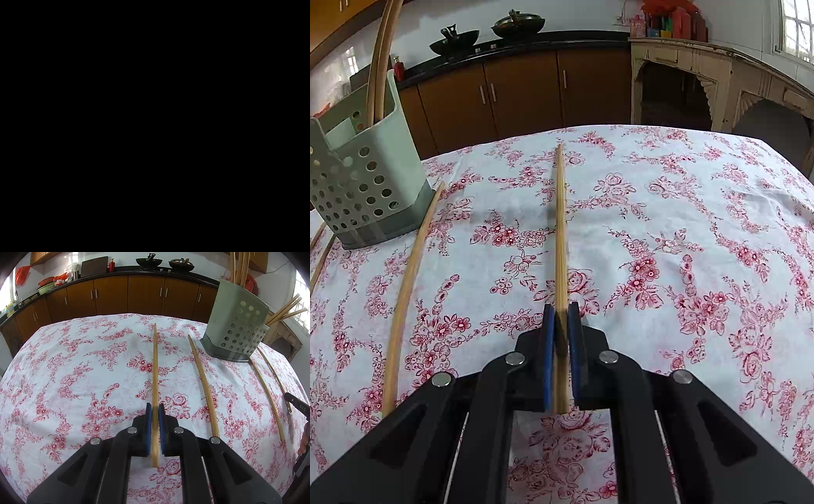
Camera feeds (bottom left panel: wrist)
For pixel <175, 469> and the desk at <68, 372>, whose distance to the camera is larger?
The desk at <68, 372>
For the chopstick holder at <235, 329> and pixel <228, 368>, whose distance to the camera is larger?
Pixel <228, 368>
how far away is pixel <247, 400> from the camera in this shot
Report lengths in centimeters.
15.0 cm
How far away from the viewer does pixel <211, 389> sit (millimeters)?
158 mm
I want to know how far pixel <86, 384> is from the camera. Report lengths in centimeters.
14.0 cm
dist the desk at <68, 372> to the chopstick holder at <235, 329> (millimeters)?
283 mm
